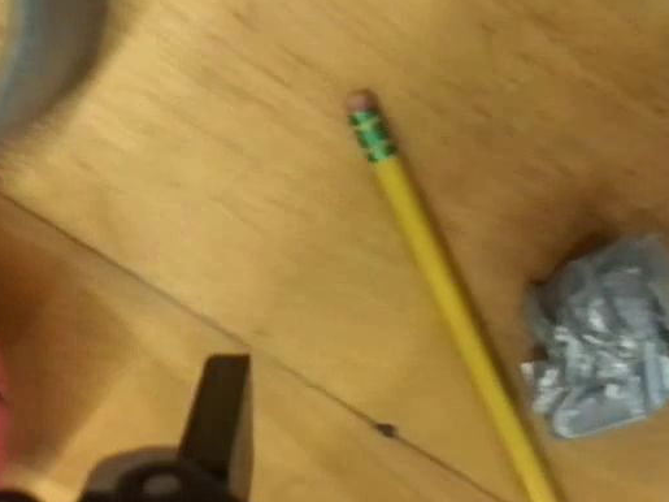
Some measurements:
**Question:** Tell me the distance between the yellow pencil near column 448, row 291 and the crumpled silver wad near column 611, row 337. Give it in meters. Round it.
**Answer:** roughly 0.04 meters

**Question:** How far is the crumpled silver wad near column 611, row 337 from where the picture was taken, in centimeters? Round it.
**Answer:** roughly 24 centimeters

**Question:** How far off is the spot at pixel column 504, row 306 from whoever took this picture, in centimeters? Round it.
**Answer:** roughly 27 centimeters

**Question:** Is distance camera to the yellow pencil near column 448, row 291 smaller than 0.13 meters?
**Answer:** no

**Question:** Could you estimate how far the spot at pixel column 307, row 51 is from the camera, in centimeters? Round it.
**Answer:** roughly 25 centimeters

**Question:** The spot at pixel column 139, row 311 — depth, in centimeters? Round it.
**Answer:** roughly 27 centimeters

